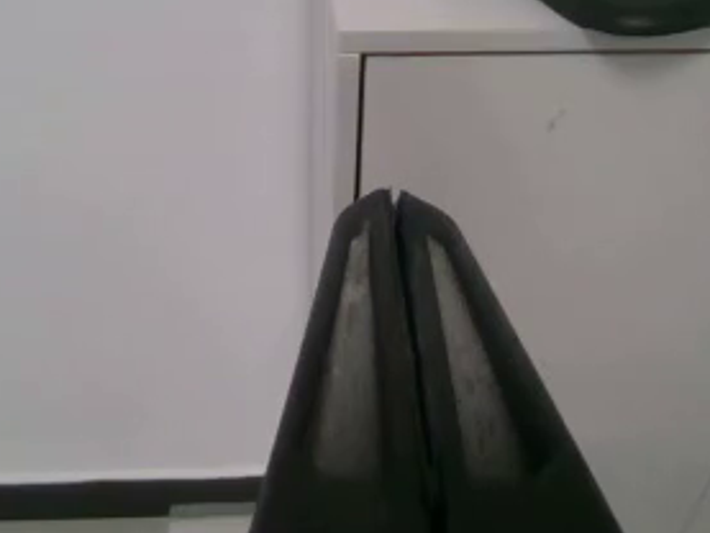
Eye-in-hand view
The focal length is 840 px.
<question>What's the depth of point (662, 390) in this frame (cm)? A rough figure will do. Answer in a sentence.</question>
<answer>From where the picture was taken, point (662, 390) is about 52 cm away.</answer>
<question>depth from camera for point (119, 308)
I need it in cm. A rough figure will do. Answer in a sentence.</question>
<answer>From the lens, point (119, 308) is about 82 cm away.</answer>
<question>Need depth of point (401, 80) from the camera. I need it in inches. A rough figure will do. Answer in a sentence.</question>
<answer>In camera coordinates, point (401, 80) has a depth of 14 in.</answer>
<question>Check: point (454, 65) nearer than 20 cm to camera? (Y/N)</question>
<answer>N.</answer>
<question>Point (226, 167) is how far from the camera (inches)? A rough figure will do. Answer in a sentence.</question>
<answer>From the viewpoint of this photo, point (226, 167) is 28 in away.</answer>
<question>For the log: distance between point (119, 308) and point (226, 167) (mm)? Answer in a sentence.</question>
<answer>The distance from point (119, 308) to point (226, 167) is 199 mm.</answer>
